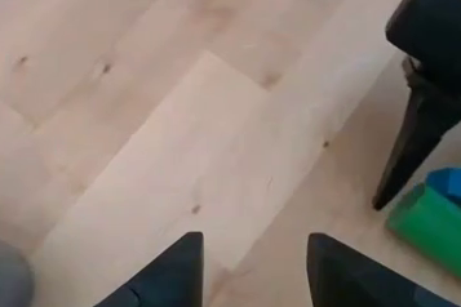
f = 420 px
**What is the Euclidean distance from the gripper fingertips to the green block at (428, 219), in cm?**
approx. 14.3 cm

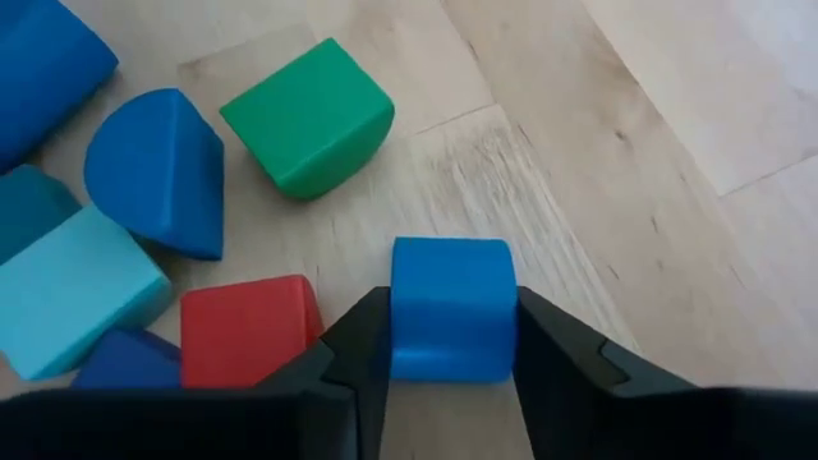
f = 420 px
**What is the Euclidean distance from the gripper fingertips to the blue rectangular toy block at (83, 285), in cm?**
approx. 9.0 cm

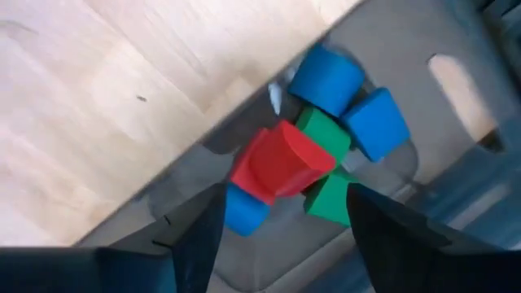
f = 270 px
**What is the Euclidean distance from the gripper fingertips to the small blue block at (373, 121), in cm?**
approx. 8.0 cm

